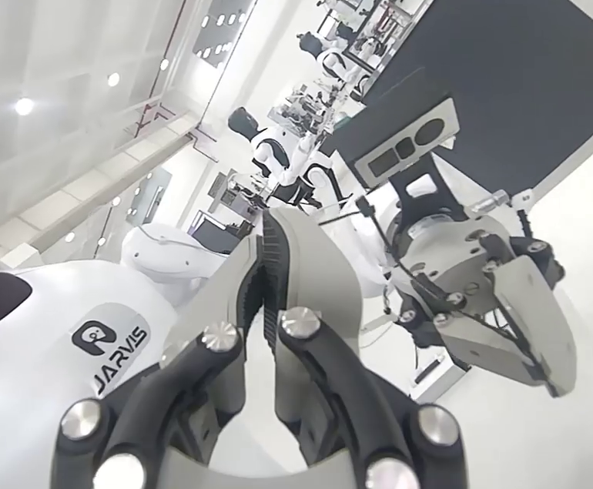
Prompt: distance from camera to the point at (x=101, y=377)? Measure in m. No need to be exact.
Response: 0.28

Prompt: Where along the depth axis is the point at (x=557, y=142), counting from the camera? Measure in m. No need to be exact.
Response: 1.51

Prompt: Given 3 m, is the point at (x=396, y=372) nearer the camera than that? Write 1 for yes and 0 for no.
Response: 1

